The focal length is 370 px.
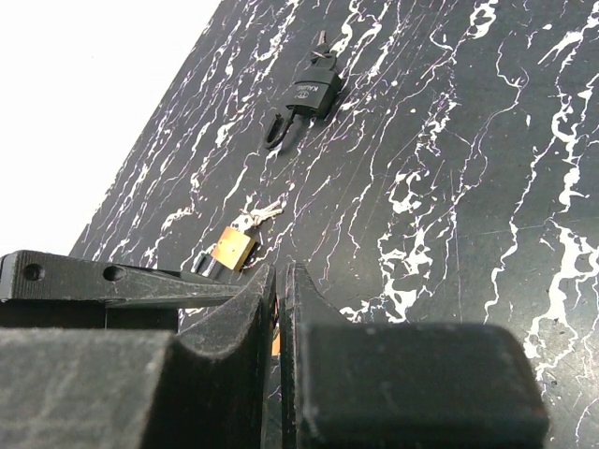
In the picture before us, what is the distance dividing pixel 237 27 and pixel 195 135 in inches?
9.06

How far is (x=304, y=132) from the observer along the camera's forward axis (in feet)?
1.42

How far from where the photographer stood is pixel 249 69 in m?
0.57

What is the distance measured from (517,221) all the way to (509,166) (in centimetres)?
4.7

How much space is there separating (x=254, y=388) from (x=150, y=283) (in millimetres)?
125

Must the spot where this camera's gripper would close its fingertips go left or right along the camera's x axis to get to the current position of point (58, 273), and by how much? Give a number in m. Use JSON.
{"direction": "left", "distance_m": 0.104}

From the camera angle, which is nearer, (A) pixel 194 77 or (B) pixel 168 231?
(B) pixel 168 231

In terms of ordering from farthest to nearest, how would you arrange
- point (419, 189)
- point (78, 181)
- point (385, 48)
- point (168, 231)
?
point (78, 181)
point (168, 231)
point (385, 48)
point (419, 189)

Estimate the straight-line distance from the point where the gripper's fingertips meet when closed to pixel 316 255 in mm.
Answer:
204

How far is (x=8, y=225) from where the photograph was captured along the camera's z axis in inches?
24.26

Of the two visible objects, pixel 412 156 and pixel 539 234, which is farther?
pixel 412 156

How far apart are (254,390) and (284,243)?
303 mm

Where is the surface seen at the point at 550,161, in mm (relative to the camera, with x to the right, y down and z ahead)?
(184, -49, 267)

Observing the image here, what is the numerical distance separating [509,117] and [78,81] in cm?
66.6

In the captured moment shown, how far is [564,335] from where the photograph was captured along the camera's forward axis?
222 millimetres

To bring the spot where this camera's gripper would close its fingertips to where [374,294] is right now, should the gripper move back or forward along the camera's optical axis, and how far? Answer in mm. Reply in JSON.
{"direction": "forward", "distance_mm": 153}

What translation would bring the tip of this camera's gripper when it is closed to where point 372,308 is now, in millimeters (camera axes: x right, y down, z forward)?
(67, 48, 149)

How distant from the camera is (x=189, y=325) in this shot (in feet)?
1.35

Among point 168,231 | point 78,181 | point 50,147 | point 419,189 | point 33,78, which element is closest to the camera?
point 419,189

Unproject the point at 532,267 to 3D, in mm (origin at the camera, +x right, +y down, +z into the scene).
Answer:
(156, 26, 246)

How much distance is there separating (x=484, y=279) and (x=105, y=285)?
0.24 meters

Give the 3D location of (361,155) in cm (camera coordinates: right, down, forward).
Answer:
(6.2, -7.3, 37.0)

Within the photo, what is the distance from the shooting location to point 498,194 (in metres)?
0.28

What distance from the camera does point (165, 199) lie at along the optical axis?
0.55m

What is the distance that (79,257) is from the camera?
2.103ft

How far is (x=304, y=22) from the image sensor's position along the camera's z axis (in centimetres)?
53.1

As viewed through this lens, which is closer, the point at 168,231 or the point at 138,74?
the point at 168,231
